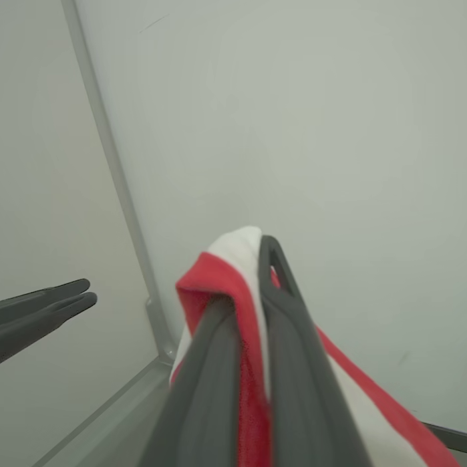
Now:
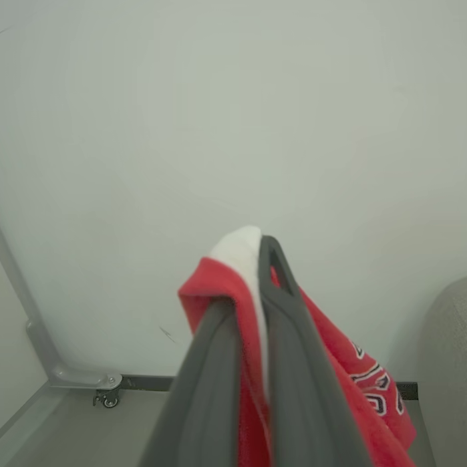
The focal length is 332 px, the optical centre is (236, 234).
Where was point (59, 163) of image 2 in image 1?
[198, 156]
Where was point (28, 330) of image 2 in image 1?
[147, 307]
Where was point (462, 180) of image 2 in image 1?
out of view
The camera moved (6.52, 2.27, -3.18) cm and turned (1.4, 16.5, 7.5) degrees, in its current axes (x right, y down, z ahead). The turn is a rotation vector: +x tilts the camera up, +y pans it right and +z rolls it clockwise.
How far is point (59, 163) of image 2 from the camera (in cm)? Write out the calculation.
Same point in image 1: (198, 156)
Lens distortion: small
With the camera's turn undone = (198, 156) rotated by (-1.4, -16.5, -7.5) degrees = (85, 171)
Disparity in x = 85 − 59 = 26 px
Pixels from centre = 85 − 236 = -151 px
Depth = (focal length × move right − pixels from centre × move ahead) / disparity = (332 × 6.52 − (-151) × (-3.18)) / 26 = (2164.64 − 480.18) / 26 = 1684.46 / 26 = 64.8 cm
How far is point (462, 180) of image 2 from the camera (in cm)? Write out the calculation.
Same point in image 1: out of view, so can't triangulate
Estimated depth ≈ 47.1 cm
